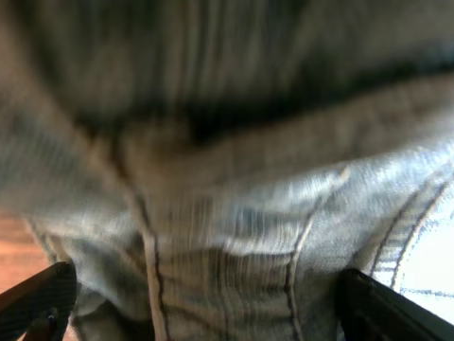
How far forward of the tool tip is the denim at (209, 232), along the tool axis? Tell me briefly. 1.6 cm along the approach axis.
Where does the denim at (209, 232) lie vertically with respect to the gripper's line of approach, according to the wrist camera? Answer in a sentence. I'd say 0.6 cm up.
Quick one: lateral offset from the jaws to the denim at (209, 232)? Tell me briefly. For the denim at (209, 232): 0.1 cm to the right.
